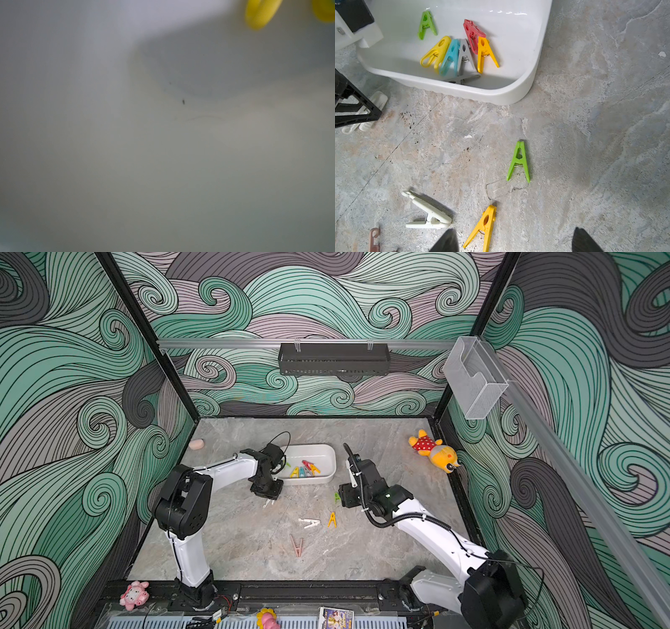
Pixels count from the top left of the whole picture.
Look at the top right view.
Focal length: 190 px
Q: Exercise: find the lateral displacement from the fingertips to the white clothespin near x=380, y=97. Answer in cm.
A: Left 20.9 cm.
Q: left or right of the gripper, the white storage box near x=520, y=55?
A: Right.
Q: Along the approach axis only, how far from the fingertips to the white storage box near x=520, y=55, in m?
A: Around 0.227 m.
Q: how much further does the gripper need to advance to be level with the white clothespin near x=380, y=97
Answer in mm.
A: Around 220 mm.
